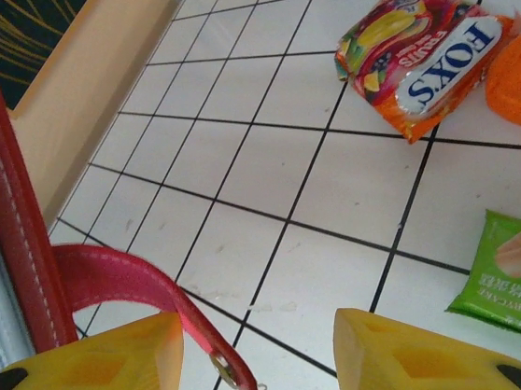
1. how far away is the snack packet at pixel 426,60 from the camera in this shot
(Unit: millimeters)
About 291 mm.
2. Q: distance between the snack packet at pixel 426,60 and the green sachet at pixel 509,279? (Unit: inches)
About 6.8 in.
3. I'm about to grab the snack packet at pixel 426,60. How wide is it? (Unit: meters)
About 0.113 m.
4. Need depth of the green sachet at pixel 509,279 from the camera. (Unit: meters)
About 0.221 m.
